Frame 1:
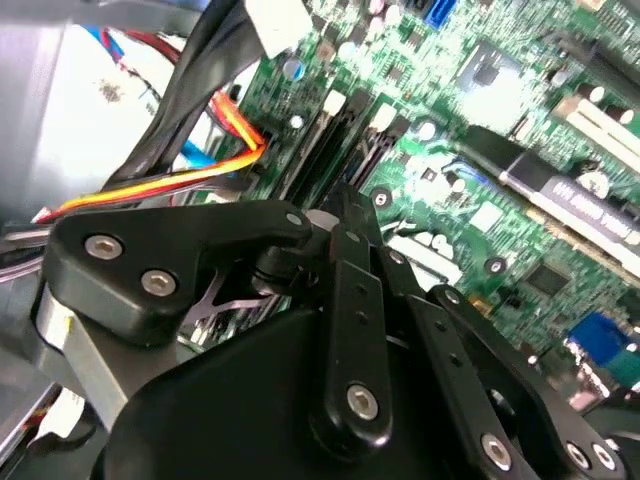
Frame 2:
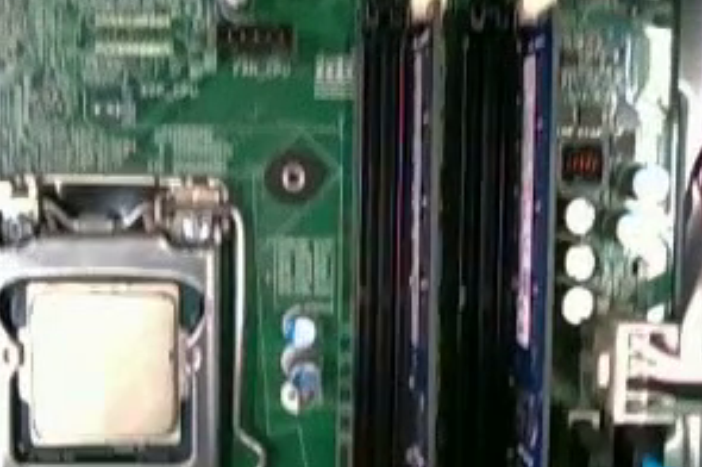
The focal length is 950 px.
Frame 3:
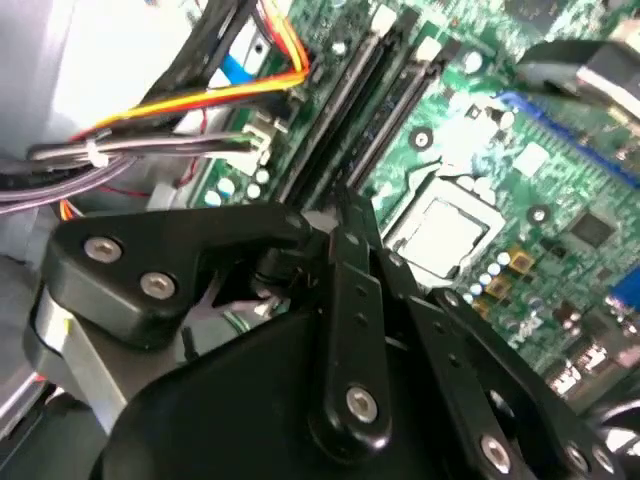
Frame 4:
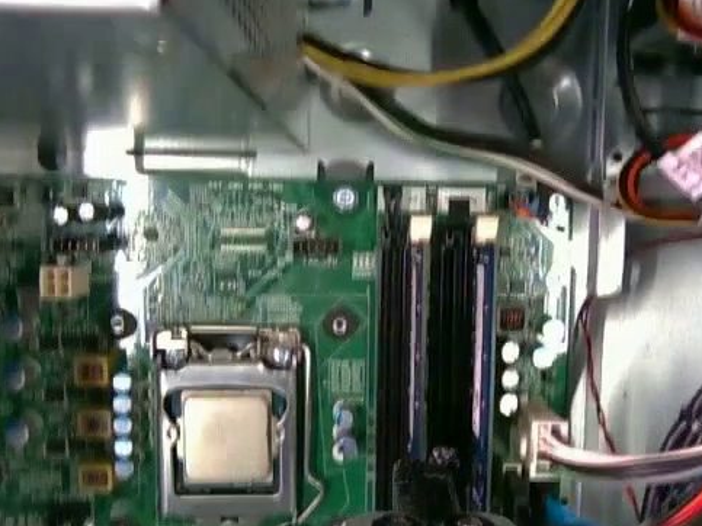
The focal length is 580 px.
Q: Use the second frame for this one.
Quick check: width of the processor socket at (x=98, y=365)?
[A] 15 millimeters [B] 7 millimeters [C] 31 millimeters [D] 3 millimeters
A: C
